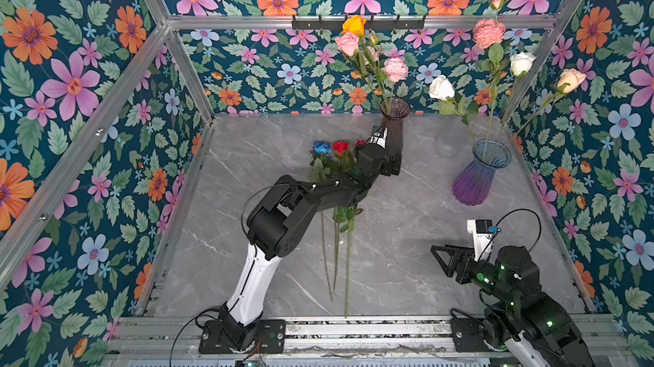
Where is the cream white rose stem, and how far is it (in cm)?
(570, 78), 71.8 cm
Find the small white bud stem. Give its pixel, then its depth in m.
(521, 62), 0.747 m
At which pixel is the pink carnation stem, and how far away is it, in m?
(490, 35), 0.758 m
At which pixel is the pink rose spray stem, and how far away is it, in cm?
(349, 44), 80.4 cm
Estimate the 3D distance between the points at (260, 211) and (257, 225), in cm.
2.6
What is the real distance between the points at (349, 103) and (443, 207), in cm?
52.1
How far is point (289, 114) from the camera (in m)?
1.26
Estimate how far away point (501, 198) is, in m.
0.99
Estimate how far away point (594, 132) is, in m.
0.84
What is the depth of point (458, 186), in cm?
97.0
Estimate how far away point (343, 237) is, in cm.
91.4
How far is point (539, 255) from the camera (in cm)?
87.9
